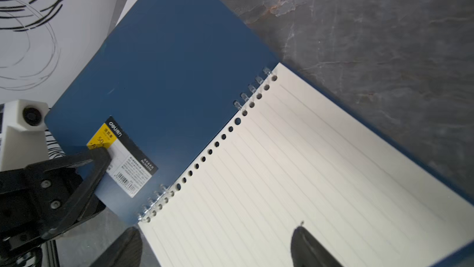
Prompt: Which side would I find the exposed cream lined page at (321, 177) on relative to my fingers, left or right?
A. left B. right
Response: B. right

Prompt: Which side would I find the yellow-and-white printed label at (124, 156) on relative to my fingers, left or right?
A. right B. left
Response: B. left

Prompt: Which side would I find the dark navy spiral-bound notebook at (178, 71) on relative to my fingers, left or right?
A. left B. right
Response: A. left

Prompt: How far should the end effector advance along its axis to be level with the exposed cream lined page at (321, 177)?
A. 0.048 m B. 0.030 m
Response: A. 0.048 m

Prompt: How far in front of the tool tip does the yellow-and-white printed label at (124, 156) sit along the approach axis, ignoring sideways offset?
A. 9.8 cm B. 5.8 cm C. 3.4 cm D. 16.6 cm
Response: A. 9.8 cm

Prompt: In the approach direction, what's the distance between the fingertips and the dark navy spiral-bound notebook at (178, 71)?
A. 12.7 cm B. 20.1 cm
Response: A. 12.7 cm

